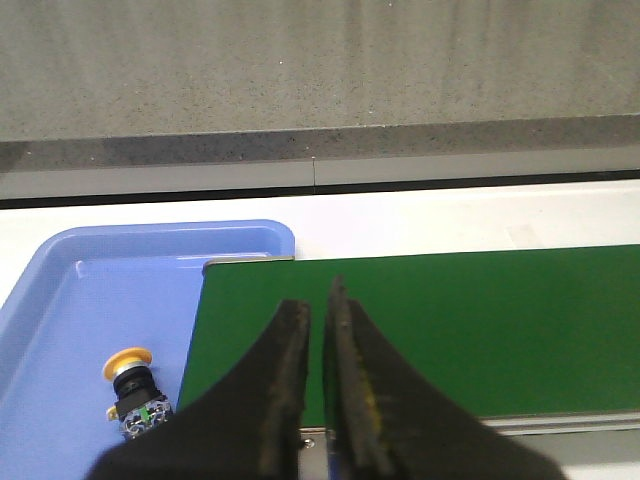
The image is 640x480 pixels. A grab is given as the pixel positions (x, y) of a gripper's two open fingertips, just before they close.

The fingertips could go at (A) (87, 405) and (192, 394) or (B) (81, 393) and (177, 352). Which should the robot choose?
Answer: B

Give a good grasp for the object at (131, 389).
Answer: [[114, 450], [162, 356]]

